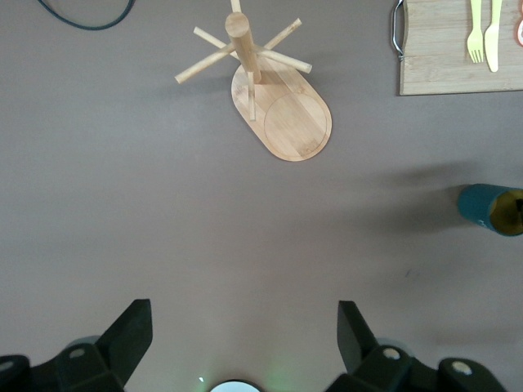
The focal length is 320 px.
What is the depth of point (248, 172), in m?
0.633
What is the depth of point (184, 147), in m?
0.628
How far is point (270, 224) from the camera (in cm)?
65.1
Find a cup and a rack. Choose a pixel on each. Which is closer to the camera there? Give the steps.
Cup: pixel (489, 208), depth ≈ 53.3 cm
Rack: pixel (282, 114), depth ≈ 60.0 cm
Compare the depths: 53.3 < 60.0
Closer: cup
